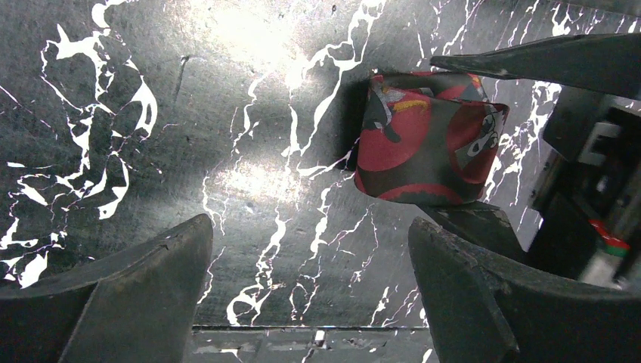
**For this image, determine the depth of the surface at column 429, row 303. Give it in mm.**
122 millimeters

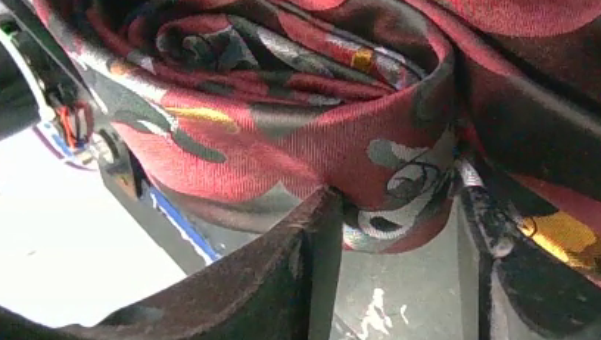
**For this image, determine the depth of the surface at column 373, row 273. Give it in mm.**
229 millimeters

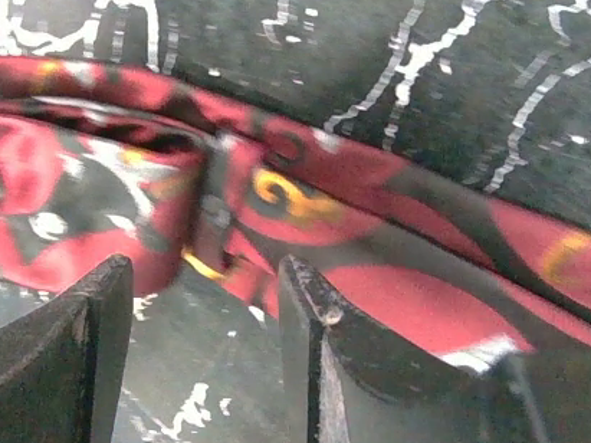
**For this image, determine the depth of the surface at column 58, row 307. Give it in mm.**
105 millimeters

